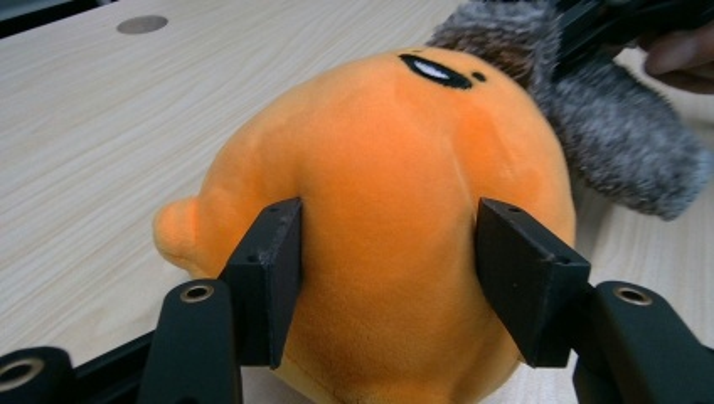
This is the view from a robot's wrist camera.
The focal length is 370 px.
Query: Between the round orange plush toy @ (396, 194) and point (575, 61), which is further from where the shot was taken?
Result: Point (575, 61)
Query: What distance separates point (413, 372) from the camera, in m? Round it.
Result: 0.09 meters
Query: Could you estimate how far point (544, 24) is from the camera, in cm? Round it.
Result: 14 centimeters
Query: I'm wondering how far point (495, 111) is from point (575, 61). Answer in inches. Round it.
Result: 4 inches
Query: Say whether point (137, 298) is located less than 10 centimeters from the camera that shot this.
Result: No
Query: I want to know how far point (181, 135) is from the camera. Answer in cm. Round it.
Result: 25 centimeters
